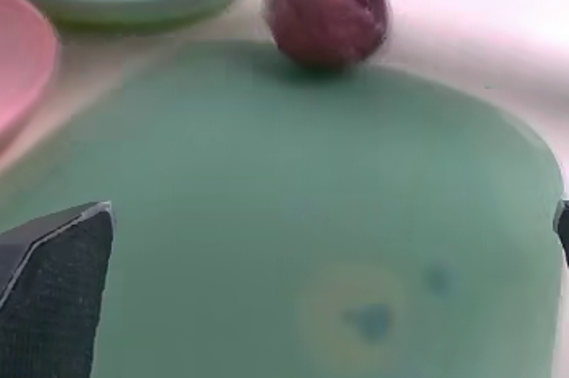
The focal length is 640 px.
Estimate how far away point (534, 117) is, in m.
0.313
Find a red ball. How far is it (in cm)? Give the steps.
Pixel: (327, 12)
Endpoints: (264, 13), (387, 13)
Size in the image = 387 - 264 = 123 px
Real size ≈ 6.0 cm
Distance = focal length * real size / size in the image = 640 * 6.0 / 123 = 31.2 cm
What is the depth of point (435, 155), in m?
0.282
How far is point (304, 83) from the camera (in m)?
0.323
